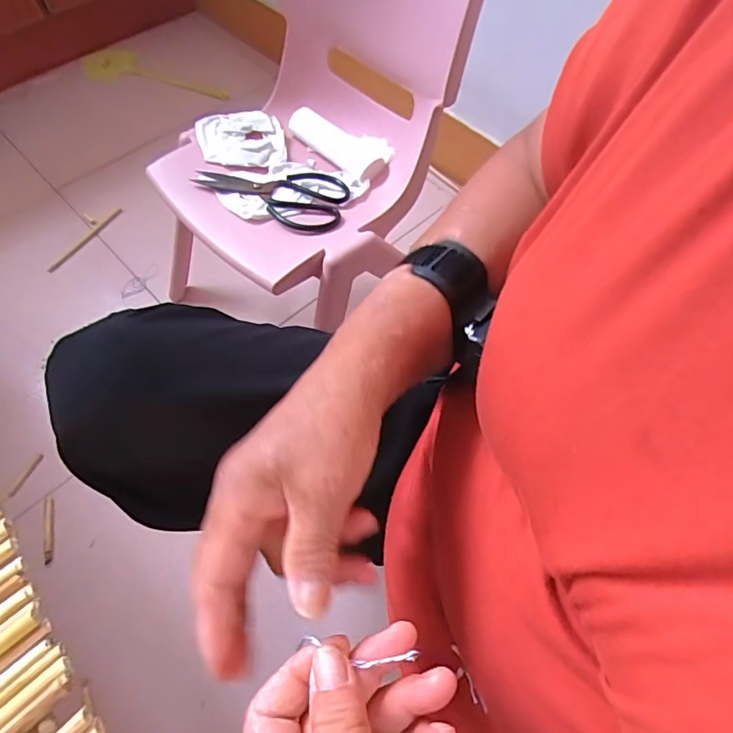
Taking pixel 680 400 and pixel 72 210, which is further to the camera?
pixel 72 210

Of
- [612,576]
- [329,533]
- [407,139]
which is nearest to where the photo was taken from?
[612,576]

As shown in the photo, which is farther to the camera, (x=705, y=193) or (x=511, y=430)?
(x=511, y=430)

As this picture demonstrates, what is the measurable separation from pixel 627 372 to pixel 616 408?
0.045ft

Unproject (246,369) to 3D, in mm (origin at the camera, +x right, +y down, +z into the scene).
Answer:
(-80, 2, 332)

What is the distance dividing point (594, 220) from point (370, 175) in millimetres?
531

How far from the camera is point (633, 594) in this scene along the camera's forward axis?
0.176 metres

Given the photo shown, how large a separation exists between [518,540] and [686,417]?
109mm

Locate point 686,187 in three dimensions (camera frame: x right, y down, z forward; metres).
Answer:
(0.105, -0.059, 0.163)

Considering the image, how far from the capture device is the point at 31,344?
0.872 meters

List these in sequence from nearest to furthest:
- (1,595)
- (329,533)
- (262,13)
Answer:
(329,533) < (1,595) < (262,13)

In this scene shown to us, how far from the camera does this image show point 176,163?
67.5 cm

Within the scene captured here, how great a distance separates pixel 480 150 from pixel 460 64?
1.911 feet

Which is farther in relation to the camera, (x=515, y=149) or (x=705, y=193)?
(x=515, y=149)

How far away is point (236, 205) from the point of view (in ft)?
2.082

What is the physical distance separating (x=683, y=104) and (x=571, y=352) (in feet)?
0.302

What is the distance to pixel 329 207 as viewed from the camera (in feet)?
2.074

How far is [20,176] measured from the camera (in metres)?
1.092

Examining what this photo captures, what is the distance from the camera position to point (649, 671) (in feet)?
0.550

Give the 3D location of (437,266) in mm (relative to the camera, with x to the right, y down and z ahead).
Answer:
(41, -57, 284)

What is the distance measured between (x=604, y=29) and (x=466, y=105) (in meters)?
0.720

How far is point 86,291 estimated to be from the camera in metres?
0.941

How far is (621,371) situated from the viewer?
0.581 feet
